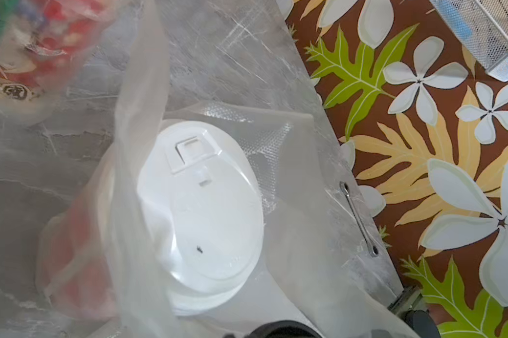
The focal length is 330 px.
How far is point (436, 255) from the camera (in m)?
0.638
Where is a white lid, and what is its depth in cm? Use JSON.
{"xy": [198, 188], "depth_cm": 14.9}
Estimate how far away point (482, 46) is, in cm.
47.3
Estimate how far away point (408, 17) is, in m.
0.643
